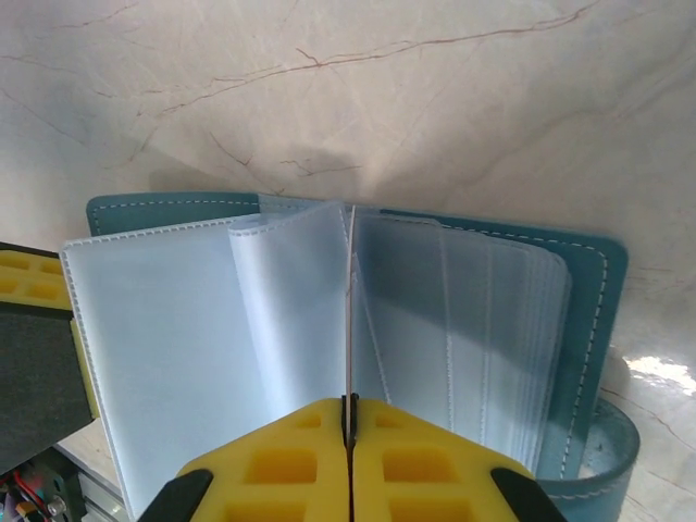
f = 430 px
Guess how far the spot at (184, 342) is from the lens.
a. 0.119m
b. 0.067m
a.
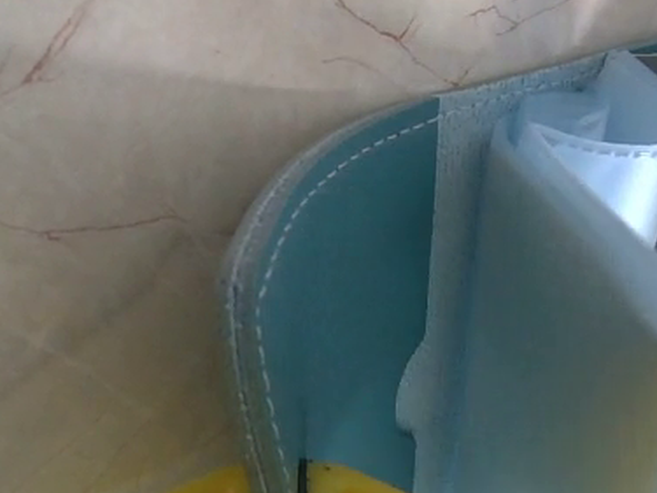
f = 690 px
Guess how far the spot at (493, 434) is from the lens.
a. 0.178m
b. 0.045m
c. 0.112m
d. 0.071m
c.
